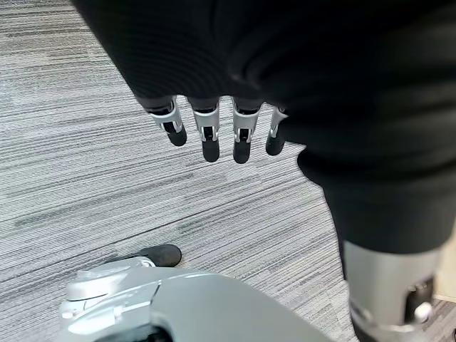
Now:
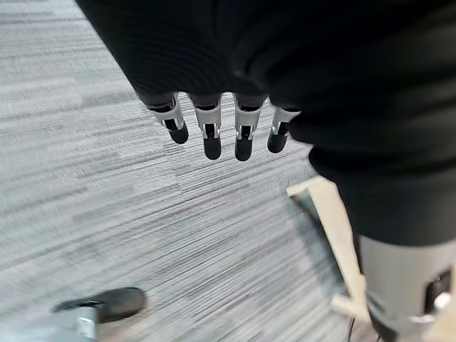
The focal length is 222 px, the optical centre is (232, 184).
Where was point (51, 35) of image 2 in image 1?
hidden
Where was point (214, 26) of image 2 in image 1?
on the gripper
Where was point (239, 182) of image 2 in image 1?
hidden
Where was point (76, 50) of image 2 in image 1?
hidden
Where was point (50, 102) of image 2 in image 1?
hidden
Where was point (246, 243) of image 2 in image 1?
[317, 221]
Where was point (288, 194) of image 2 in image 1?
hidden
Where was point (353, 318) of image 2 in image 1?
hidden
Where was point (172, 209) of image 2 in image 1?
[262, 188]
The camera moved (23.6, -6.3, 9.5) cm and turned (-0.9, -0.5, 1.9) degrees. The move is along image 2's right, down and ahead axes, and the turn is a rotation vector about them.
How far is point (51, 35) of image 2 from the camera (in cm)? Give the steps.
In image 1: hidden, so can't triangulate
Depth by eye ≈ 49.8 cm
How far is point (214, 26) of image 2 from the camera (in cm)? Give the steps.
In image 1: it moves with the camera, so can't triangulate
Depth by eye ≈ 6.3 cm
